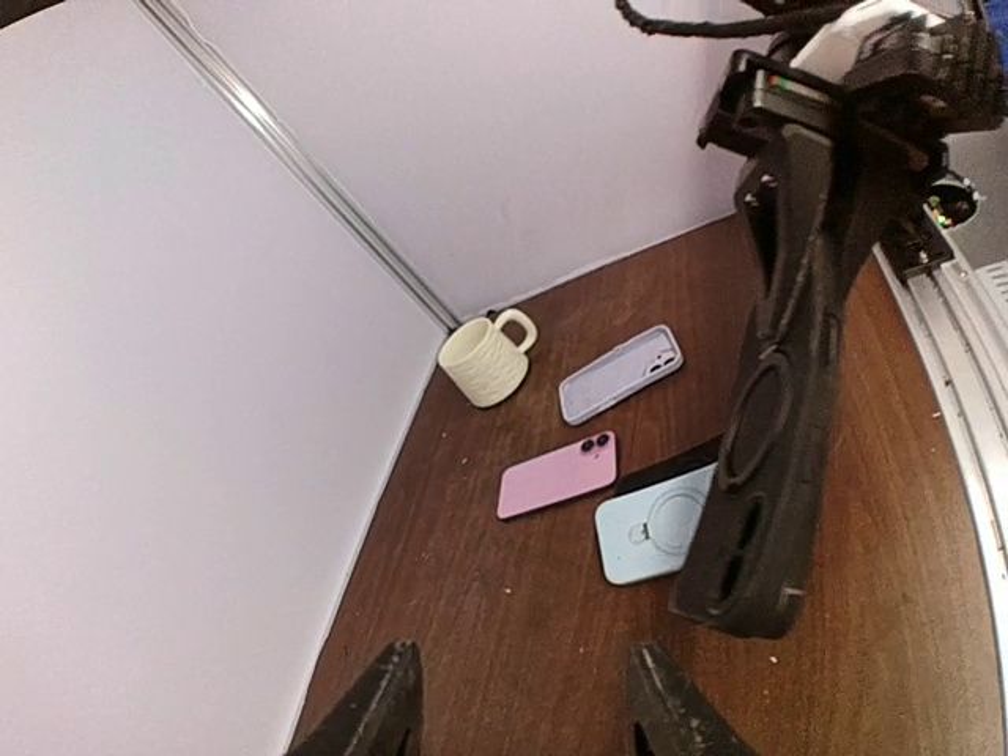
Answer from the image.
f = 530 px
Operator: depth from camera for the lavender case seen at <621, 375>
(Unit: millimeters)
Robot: 598 mm
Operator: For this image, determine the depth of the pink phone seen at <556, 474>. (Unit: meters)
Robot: 0.56 m
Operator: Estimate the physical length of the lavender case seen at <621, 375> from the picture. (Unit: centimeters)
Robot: 16 cm
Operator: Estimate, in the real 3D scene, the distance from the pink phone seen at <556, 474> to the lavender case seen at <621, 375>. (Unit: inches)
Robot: 5 in
